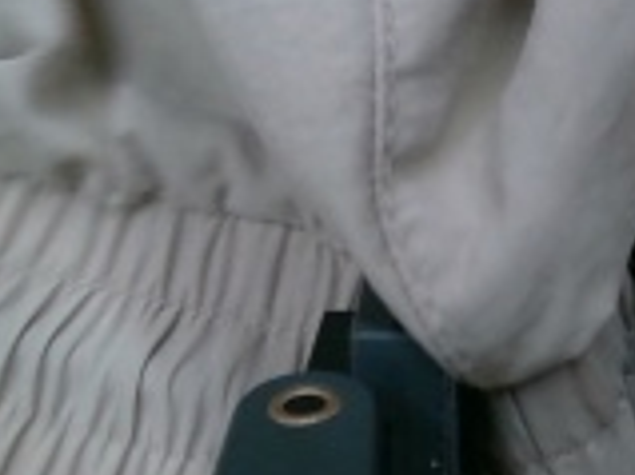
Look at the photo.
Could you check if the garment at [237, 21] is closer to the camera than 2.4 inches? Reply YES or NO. NO.
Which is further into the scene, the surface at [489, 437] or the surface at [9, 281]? The surface at [9, 281].
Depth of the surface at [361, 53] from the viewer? Approx. 3.4 inches.
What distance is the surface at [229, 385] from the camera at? Approx. 5.5 inches.
